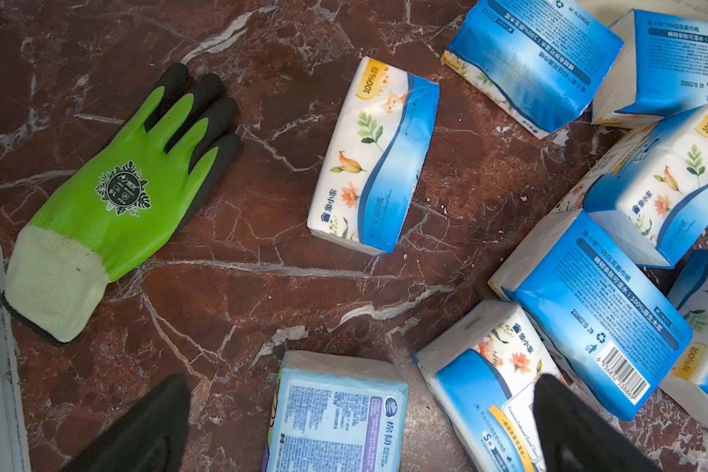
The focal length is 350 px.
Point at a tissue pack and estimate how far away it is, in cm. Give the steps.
Pixel: (341, 398)
Opposite edges: (270, 428), (401, 443)
Apparent span = sqrt((401 - 270)**2 + (443 - 428)**2) = 132 px
Physical span ~ 9.8 cm
Depth = focal length * physical span / apparent span = 350 * 9.8 / 132 = 26.0 cm
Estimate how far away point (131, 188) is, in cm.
30.3
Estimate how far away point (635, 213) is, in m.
0.28
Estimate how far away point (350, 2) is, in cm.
37.3
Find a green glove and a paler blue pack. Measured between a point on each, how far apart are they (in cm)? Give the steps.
Green glove: at (113, 214), depth ~ 30.0 cm
Paler blue pack: at (531, 48), depth ~ 30.6 cm
Gap across the image ~ 38.7 cm
Depth gap = 30.6 - 30.0 = 0.6 cm
Distance = sqrt(gap across the image**2 + depth gap**2) = sqrt(38.7**2 + 0.6**2) = 38.7 cm
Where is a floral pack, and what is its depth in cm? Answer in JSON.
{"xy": [659, 186], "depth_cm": 28.0}
